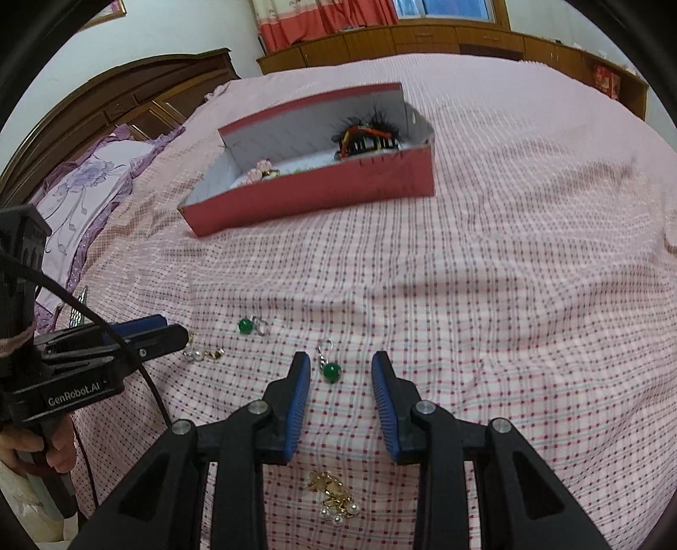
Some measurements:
1. the point at (x=317, y=125) further than 0.2 m from cam
yes
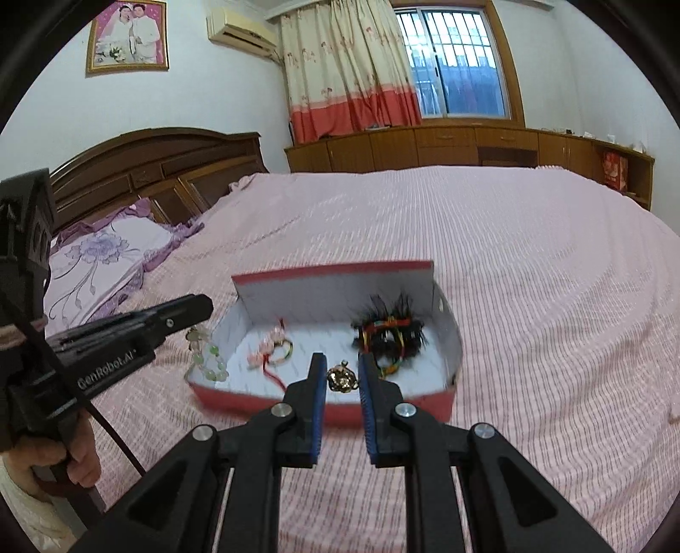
2. the point at (x=139, y=406) further than 0.15 m from cam
yes
